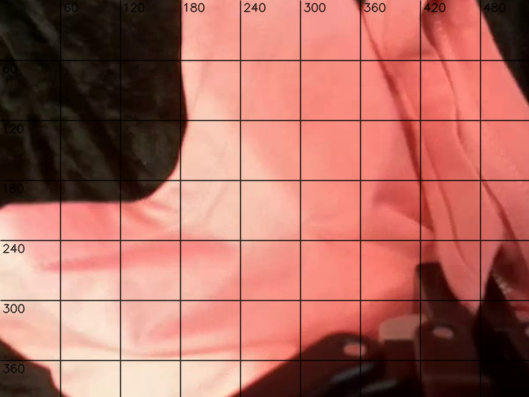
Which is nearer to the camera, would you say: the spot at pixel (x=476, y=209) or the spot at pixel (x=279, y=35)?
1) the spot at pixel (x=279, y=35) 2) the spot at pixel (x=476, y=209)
2
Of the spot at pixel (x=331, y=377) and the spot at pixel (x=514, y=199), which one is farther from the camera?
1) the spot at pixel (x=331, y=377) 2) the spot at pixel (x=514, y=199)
2
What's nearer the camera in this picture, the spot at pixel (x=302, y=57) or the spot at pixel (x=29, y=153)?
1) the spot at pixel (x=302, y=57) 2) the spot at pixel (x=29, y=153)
1
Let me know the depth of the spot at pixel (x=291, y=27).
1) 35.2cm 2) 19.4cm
2
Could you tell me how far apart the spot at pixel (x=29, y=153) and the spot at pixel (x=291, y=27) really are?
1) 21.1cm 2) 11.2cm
2
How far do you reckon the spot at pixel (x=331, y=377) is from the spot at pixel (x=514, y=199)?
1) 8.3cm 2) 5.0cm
1
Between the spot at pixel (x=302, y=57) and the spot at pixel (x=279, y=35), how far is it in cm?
1.1cm
